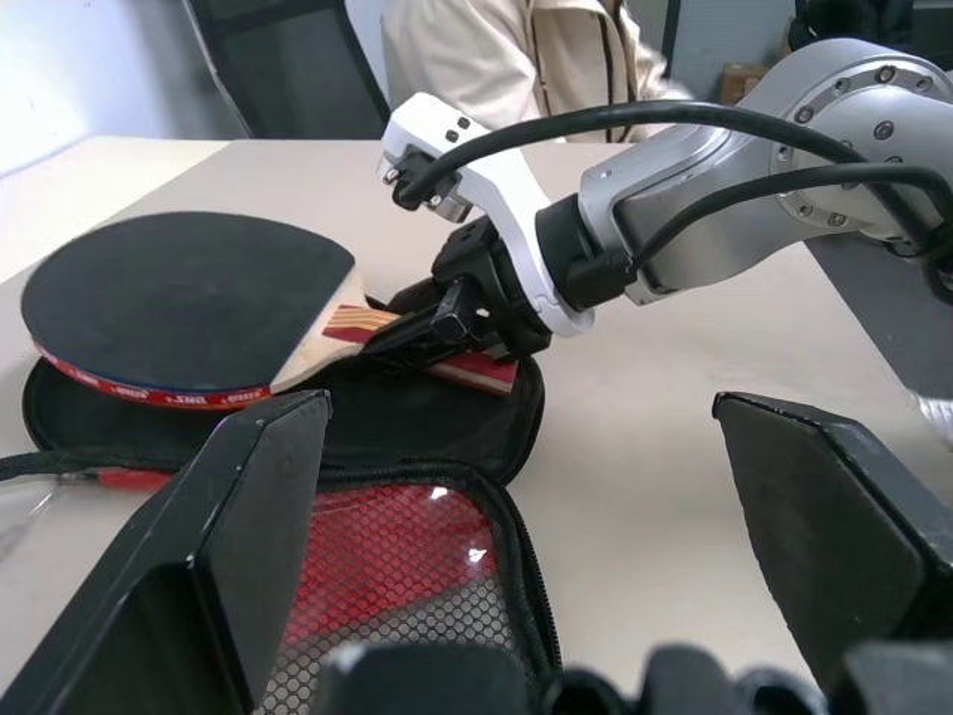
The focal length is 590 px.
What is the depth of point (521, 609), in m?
0.206
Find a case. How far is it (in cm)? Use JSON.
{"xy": [419, 434], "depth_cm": 28.9}
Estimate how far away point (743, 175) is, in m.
0.201
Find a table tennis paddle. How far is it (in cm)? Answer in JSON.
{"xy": [192, 306], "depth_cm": 30.3}
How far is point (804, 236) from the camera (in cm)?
21.2
